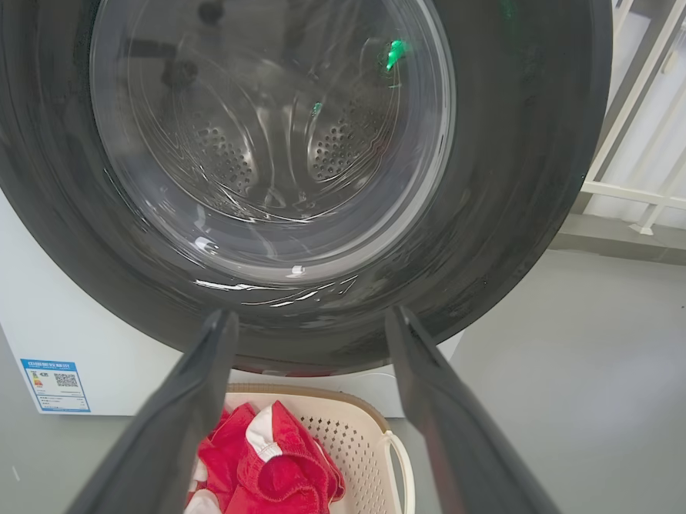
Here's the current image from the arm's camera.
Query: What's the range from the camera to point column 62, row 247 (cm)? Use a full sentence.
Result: The camera is separated from point column 62, row 247 by 33.4 centimetres.
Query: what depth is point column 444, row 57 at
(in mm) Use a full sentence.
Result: The estimated depth of point column 444, row 57 from the camera is 352 millimetres.
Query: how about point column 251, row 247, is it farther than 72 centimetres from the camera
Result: No.
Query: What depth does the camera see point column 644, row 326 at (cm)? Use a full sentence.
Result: The camera sees point column 644, row 326 at a depth of 122.0 centimetres.
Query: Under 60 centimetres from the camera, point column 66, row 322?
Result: Yes.
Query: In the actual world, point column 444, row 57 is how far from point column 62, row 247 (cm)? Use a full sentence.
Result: The 3D distance between point column 444, row 57 and point column 62, row 247 comes to 39.4 centimetres.
